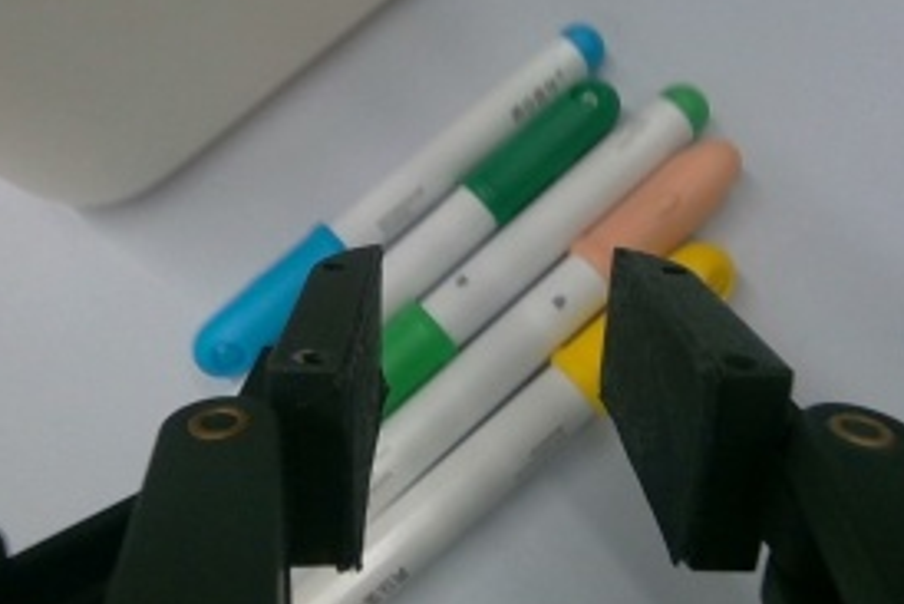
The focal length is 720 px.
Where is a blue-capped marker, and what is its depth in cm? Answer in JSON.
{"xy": [242, 328], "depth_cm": 17.8}
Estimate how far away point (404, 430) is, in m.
0.164
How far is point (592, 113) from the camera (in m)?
0.185
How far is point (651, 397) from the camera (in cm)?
8.5
